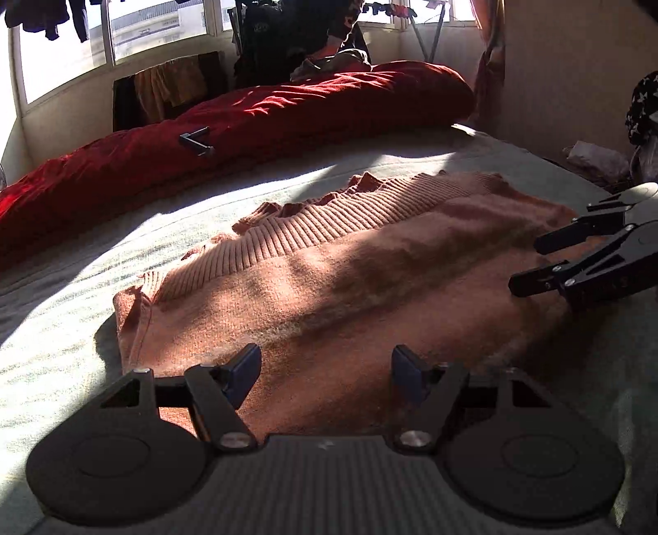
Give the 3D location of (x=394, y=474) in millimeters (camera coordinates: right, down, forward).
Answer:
(13, 37, 48)

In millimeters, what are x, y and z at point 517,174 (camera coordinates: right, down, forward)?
(351, -187, 456)

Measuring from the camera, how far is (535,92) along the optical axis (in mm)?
1140

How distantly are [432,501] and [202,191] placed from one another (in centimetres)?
53.3

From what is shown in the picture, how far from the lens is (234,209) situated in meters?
0.405

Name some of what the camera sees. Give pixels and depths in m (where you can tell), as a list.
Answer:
- pale green bedspread (62, 329)
- folded orange knit sweater (337, 280): 0.219 m

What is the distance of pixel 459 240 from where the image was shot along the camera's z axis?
0.804 feet

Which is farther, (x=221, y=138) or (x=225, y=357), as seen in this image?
(x=221, y=138)

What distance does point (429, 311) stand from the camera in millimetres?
199

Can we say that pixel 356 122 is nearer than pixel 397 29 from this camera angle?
Yes

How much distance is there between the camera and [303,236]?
273 millimetres

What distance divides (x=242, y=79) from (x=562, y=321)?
1834 mm

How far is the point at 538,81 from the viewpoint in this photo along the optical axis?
108.6 centimetres

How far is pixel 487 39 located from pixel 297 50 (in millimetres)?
1179

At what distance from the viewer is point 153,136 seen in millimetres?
554

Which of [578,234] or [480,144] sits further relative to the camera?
[480,144]

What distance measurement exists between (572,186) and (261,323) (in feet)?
1.970

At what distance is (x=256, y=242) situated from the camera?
0.904 ft
